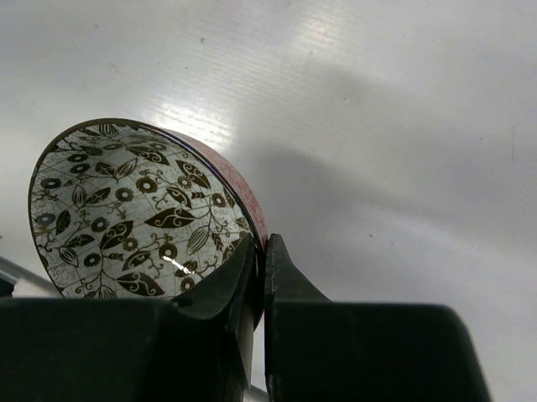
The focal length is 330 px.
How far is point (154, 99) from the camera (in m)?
0.25
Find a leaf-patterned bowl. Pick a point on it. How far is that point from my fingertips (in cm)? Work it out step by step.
Where the fingertips would meet: at (263, 240), depth: about 14.9 cm
Leaf-patterned bowl: at (138, 209), depth: about 18.2 cm
Ahead = object depth - fingertip depth = 18.2 - 14.9 = 3.3 cm
Right of the fingertips: about -7.0 cm
Down from the fingertips: about -1.3 cm
Straight-line distance = sqrt(ahead^2 + right^2 + down^2) = sqrt(3.3^2 + (-7.0)^2 + (-1.3)^2) = 7.8 cm
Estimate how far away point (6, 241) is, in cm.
34.3
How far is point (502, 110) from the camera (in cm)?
19.6
